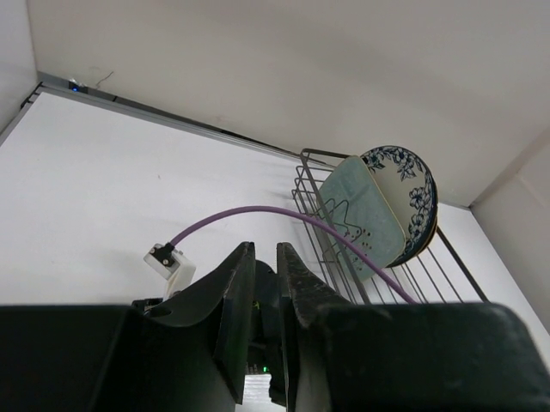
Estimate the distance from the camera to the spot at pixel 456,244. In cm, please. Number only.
84.8
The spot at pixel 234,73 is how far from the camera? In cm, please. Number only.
68.0
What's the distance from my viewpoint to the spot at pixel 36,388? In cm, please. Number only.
2.9
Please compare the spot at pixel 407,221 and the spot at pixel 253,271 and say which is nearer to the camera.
spot at pixel 253,271
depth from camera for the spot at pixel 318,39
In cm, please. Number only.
64.9
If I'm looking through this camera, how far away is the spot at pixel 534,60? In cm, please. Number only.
73.5
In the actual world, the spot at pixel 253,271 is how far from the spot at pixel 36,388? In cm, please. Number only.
12.0
